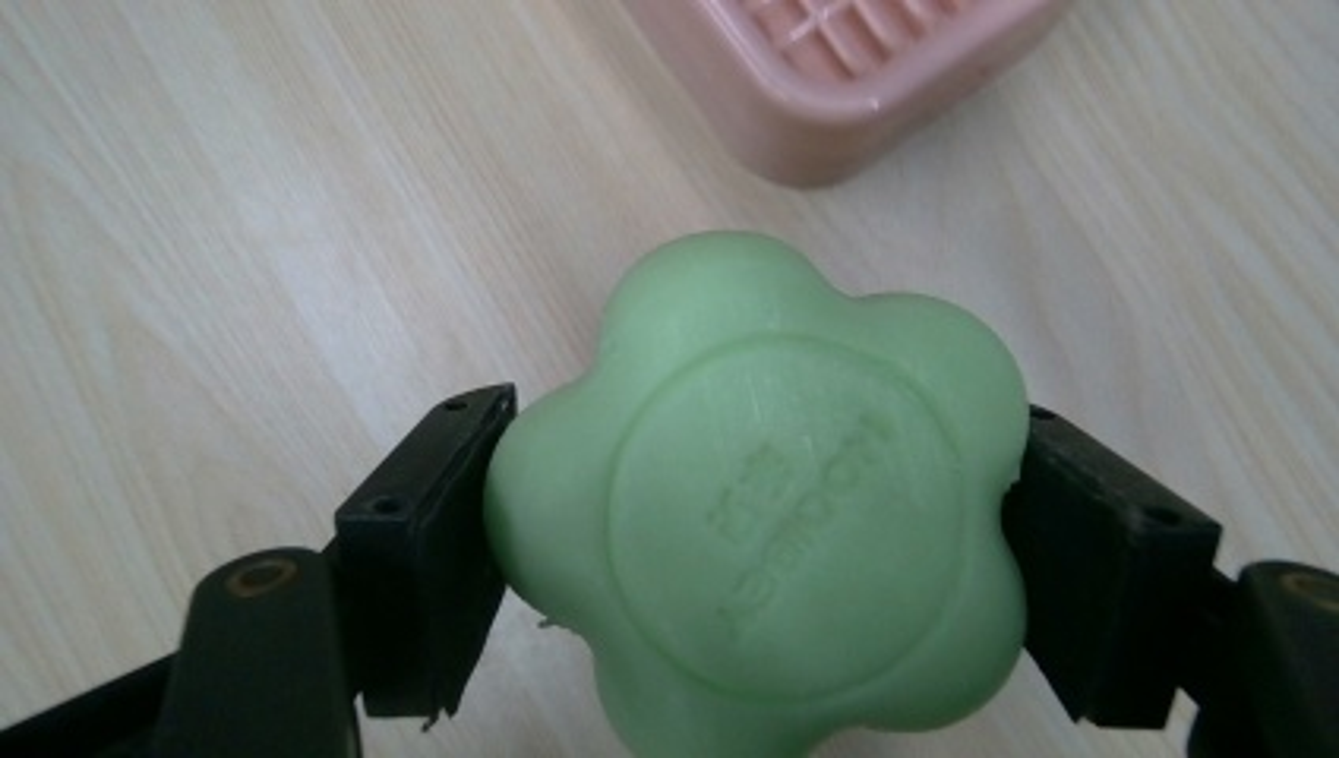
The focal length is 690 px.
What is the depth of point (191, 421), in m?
0.154
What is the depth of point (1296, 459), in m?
0.149
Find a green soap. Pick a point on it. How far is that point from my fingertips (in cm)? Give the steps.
Where the fingertips would meet: pixel (722, 431), depth ≈ 11.2 cm
Green soap: pixel (759, 506), depth ≈ 6.8 cm
Forward = object depth − fingertip depth = 6.8 − 11.2 = -4.4 cm
Right of the fingertips ≈ 0.0 cm
Down from the fingertips ≈ 0.4 cm
Distance = √(forward² + right² + down²) = √((-4.4)² + 0.0² + 0.4²) = 4.4 cm
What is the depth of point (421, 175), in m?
0.156
